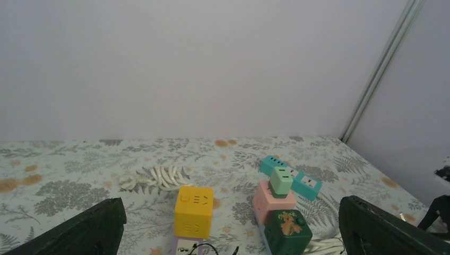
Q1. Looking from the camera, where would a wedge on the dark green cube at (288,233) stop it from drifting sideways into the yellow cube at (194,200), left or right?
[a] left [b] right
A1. a

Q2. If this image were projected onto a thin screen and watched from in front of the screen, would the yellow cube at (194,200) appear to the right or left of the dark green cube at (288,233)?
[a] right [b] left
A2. b

